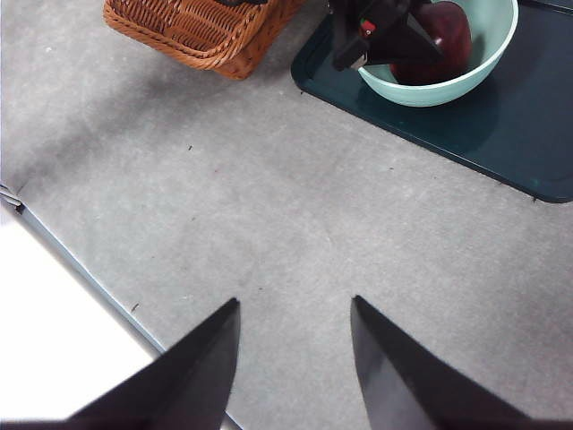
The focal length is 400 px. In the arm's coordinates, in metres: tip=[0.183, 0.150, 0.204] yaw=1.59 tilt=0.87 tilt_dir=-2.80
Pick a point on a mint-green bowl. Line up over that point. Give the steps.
Mint-green bowl: pixel (492, 18)
Where the gripper would land: (383, 364)
Gap right in the picture ≈ 0.106 m
Gap up in the picture ≈ 0.233 m
Picture right, in the arm's axes = (cos(yaw), sin(yaw)) = (cos(1.59), sin(1.59)) = (-0.019, 1.000)
Picture up, in the arm's axes = (-sin(yaw), cos(yaw)) = (-1.000, -0.019)
Move = gap right × picture right + gap up × picture up = 0.106 × (-0.019, 1.000) + 0.233 × (-1.000, -0.019) = (-0.235, 0.102) m
Target = tip + move = (0.183, 0.150) + (-0.235, 0.102) = (-0.052, 0.252) m
Length of the move = √((-0.235)² + 0.102²) = 0.256 m
Lined up to begin with (within 0.02 m)? 0.256 ≥ 0.02, so no
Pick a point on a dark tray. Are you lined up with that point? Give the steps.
Dark tray: pixel (506, 130)
Where the gripper would land: (383, 364)
Gap right in the picture ≈ 0.106 m
Gap up in the picture ≈ 0.164 m
Picture right, in the arm's axes = (cos(yaw), sin(yaw)) = (cos(1.59), sin(1.59)) = (-0.019, 1.000)
Picture up, in the arm's axes = (-sin(yaw), cos(yaw)) = (-1.000, -0.019)
Move = gap right × picture right + gap up × picture up = 0.106 × (-0.019, 1.000) + 0.164 × (-1.000, -0.019) = (-0.166, 0.103) m
Target = tip + move = (0.183, 0.150) + (-0.166, 0.103) = (0.017, 0.253) m
Length of the move = √((-0.166)² + 0.103²) = 0.195 m
Lined up (within 0.02 m)? 0.195 ≥ 0.02, so no
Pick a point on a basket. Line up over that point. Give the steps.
Basket: pixel (208, 35)
Where the gripper would land: (383, 364)
Gap right in the picture ≈ -0.154 m
Gap up in the picture ≈ 0.333 m
Picture right, in the arm's axes = (cos(yaw), sin(yaw)) = (cos(1.59), sin(1.59)) = (-0.019, 1.000)
Picture up, in the arm's axes = (-sin(yaw), cos(yaw)) = (-1.000, -0.019)
Move = gap right × picture right + gap up × picture up = -0.154 × (-0.019, 1.000) + 0.333 × (-1.000, -0.019) = (-0.330, -0.160) m
Target = tip + move = (0.183, 0.150) + (-0.330, -0.160) = (-0.147, -0.010) m
Length of the move = √((-0.330)² + (-0.160)²) = 0.367 m
Lined up to begin with (within 0.02 m)? 0.367 ≥ 0.02, so no
